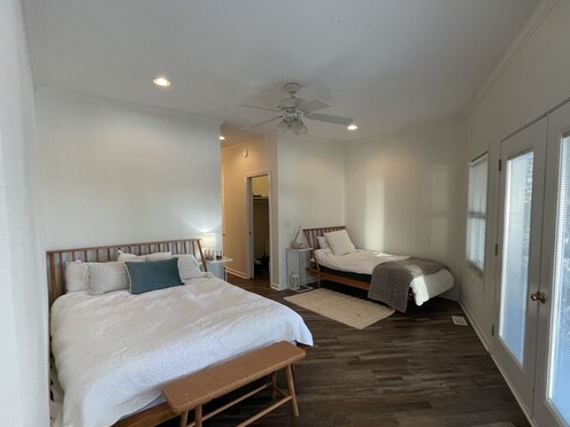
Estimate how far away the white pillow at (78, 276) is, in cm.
304.3
